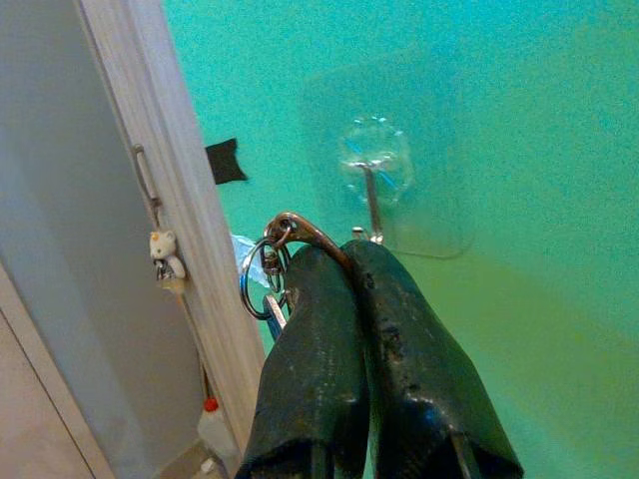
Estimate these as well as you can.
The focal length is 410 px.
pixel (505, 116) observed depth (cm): 10.2
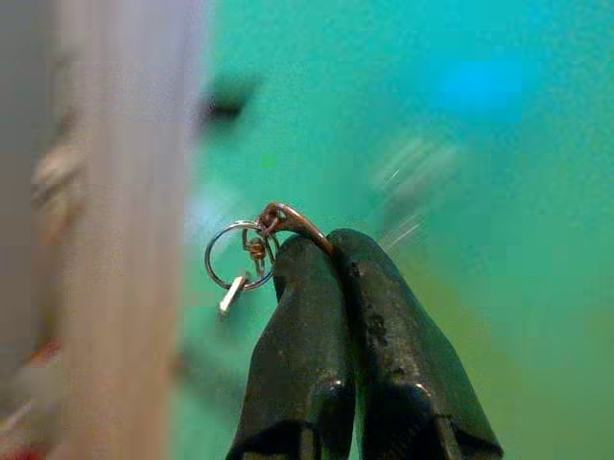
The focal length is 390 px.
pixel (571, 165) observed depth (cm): 10.2
